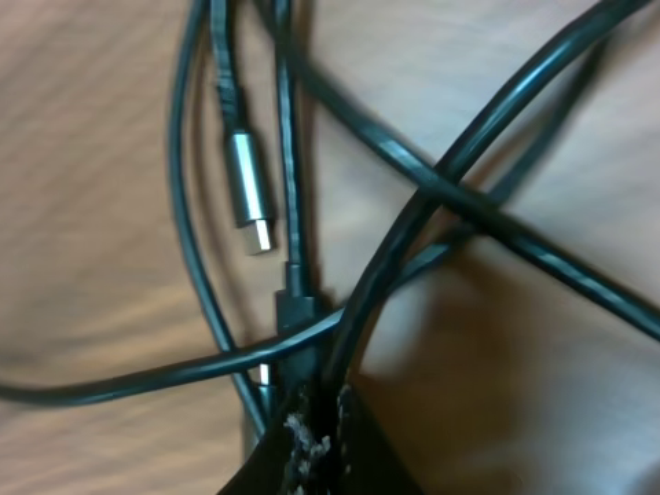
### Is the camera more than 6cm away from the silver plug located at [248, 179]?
yes

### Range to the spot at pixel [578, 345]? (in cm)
9.0cm

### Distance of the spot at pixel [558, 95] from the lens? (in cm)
9.2cm

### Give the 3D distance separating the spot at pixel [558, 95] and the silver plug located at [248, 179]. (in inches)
2.8in

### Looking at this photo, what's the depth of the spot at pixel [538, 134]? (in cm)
9.3cm

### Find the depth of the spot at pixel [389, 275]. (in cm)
9.4cm

